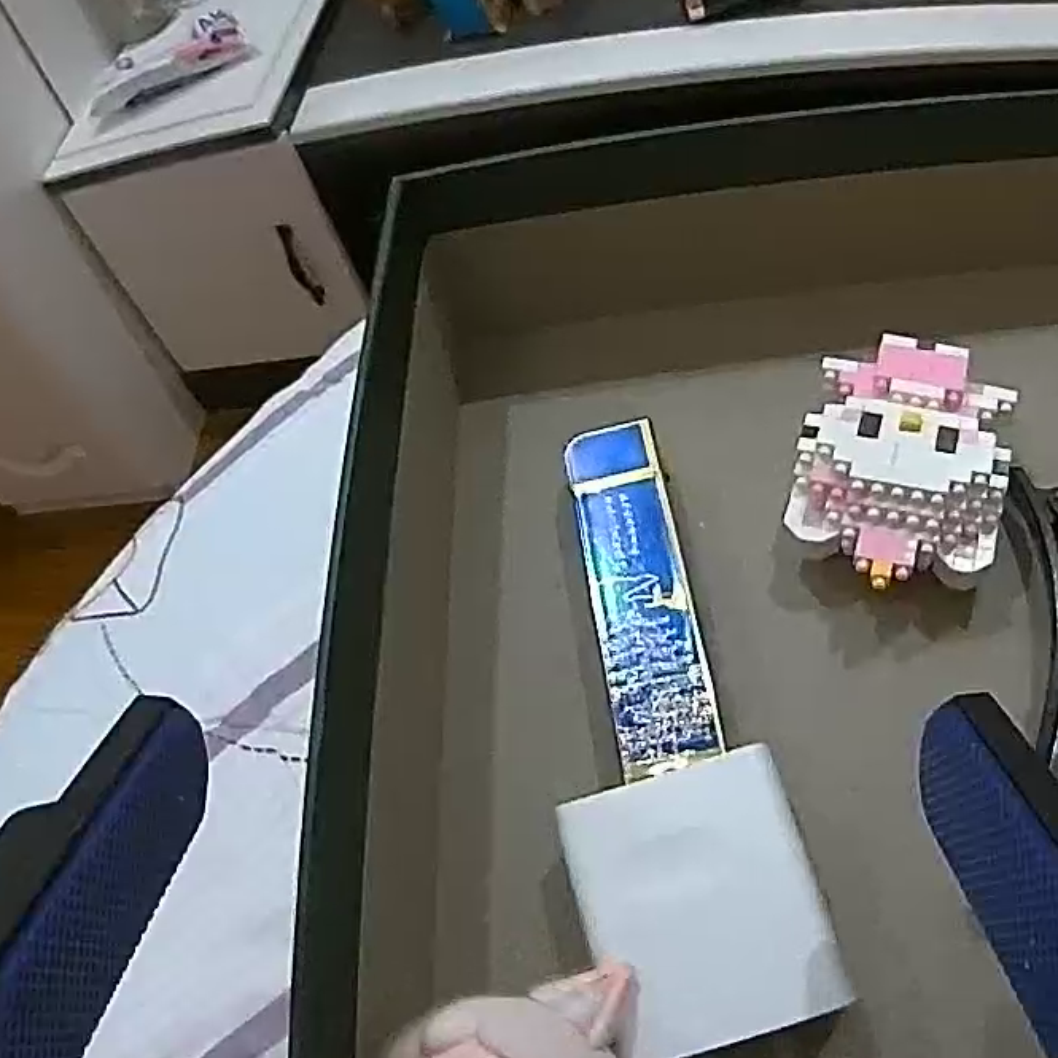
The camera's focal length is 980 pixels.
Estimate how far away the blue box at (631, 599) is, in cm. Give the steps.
Actual span ~ 2.0 cm
Edge pixels: (590, 608), (690, 587)
Apparent span = sqrt((690 - 590)**2 + (608 - 587)**2) = 102 px
Depth = focal length * actual span / apparent span = 980 * 2.0 / 102 = 19.2 cm
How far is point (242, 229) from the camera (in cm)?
101.8
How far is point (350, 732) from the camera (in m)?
0.153
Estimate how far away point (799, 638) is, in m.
0.193
